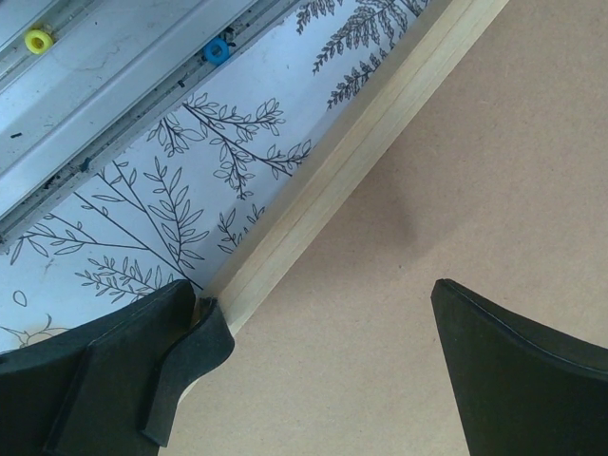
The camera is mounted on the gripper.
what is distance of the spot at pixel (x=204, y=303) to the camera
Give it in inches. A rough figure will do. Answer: 6 in
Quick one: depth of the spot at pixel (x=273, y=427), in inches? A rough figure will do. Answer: 7 in
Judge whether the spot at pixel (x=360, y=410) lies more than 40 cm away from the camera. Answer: No
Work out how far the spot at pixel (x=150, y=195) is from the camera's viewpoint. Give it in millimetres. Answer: 137 mm
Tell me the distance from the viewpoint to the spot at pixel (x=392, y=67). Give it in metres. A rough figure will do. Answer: 0.13 m
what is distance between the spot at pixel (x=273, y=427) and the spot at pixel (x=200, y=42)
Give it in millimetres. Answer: 165 mm
